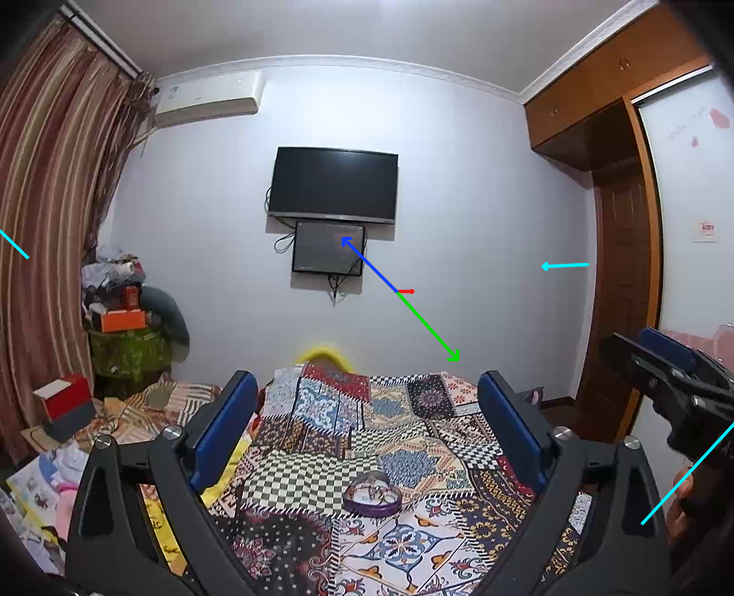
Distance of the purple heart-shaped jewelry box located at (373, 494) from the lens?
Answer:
It's about 40 cm away.
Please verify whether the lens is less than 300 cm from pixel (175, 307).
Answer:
yes
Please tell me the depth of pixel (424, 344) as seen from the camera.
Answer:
172 cm or so.
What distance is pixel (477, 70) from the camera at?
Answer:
I'd say 146 cm.
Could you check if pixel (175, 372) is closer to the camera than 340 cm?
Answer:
yes
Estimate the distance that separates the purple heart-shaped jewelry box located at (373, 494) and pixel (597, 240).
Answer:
Roughly 239 cm.
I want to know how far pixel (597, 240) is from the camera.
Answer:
That's 168 cm.
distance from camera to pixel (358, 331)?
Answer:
It's about 167 cm away.
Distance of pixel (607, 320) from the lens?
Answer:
157 cm.
